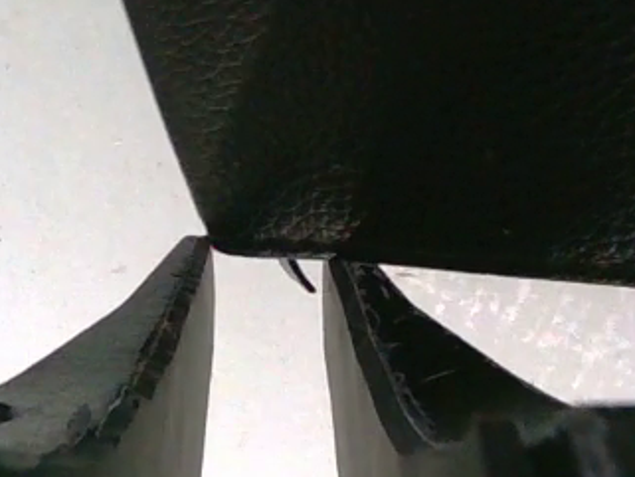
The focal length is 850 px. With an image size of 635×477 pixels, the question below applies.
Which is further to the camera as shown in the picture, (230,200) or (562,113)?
(230,200)

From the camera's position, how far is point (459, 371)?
90 millimetres

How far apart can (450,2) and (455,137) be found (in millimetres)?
19

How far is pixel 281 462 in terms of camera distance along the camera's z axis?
20.2 cm

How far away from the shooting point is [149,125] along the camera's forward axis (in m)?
0.167

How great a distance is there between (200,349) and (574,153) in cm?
5.8

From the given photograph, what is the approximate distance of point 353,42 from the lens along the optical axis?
0.382 feet

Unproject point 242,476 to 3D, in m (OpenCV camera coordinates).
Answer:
(-0.019, 0.057, 0.212)

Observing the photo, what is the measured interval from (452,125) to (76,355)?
0.191ft

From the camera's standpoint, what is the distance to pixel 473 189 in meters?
0.120

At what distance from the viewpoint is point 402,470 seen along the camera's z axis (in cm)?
7.0

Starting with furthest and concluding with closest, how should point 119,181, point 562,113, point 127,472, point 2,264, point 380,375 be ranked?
point 2,264 > point 119,181 > point 562,113 > point 380,375 > point 127,472

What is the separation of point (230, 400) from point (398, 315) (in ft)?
0.334

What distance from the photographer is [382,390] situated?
84mm

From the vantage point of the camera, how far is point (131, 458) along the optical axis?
0.221ft

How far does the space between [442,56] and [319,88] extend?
1.9 cm

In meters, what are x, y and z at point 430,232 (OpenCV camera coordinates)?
(0.016, -0.001, 0.126)

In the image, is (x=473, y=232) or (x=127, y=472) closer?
(x=127, y=472)

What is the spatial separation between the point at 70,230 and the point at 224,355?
0.149 ft

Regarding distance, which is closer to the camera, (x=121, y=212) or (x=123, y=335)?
(x=123, y=335)

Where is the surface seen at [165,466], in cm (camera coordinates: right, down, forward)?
(-1.5, 2.3, 8.7)

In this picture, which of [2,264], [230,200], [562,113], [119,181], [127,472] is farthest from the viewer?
[2,264]

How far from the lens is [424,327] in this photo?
0.337ft
